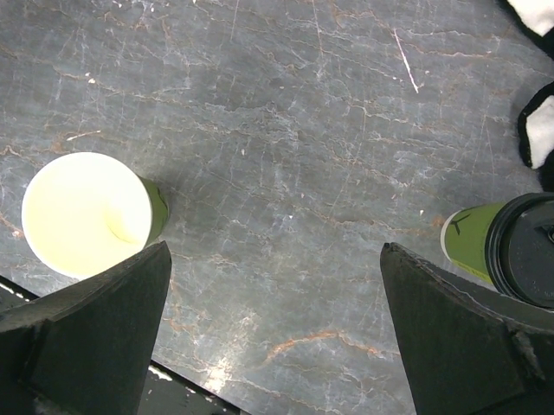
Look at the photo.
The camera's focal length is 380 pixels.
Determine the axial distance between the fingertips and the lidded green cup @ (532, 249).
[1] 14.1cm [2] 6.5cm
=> 2
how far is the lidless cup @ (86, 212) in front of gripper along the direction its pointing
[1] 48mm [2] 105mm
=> 2
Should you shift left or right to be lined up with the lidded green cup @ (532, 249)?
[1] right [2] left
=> 1
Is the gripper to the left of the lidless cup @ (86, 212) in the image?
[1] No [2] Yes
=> 1
